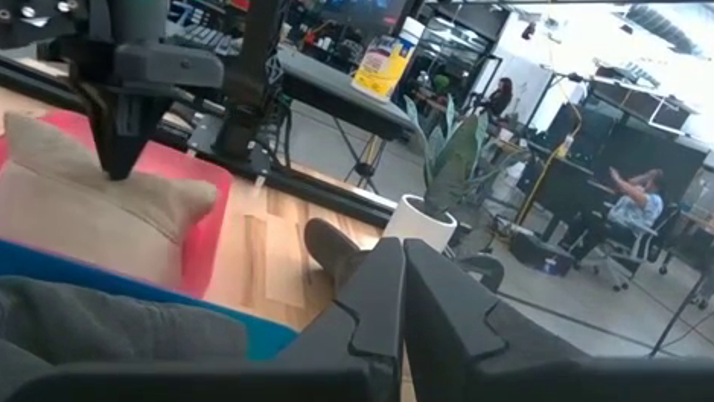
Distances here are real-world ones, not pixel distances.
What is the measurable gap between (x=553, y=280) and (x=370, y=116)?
3606 millimetres

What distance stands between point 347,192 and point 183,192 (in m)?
0.454

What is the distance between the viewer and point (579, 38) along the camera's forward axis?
15.262 feet

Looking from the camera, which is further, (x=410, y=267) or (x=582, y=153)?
(x=582, y=153)

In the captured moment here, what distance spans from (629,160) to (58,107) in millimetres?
4709

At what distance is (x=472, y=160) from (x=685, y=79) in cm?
470.5

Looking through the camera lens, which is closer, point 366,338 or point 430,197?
point 366,338

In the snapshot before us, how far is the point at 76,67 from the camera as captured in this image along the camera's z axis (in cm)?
33.1

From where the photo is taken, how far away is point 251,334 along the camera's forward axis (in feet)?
1.013

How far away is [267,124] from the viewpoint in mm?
763

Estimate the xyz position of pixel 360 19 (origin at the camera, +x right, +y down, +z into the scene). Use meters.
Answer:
(0.008, -0.457, 1.212)

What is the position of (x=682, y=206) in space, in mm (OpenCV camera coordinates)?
(2826, 44, 4237)

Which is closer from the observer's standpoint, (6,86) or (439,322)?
(439,322)

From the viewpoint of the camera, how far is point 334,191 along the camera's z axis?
83.8cm

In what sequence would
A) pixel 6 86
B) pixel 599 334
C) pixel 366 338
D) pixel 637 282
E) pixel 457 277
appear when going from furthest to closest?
pixel 637 282 > pixel 599 334 > pixel 6 86 > pixel 457 277 > pixel 366 338

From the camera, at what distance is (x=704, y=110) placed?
4.276 m

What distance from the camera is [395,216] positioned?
76.6cm

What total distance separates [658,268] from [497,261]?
14.325 ft

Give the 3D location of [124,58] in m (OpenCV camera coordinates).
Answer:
(-0.135, -0.083, 0.280)

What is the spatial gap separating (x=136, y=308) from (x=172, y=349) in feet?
0.093

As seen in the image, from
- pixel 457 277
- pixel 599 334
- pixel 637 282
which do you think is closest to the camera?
pixel 457 277

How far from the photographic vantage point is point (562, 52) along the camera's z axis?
4.703 meters

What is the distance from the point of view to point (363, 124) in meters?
1.140
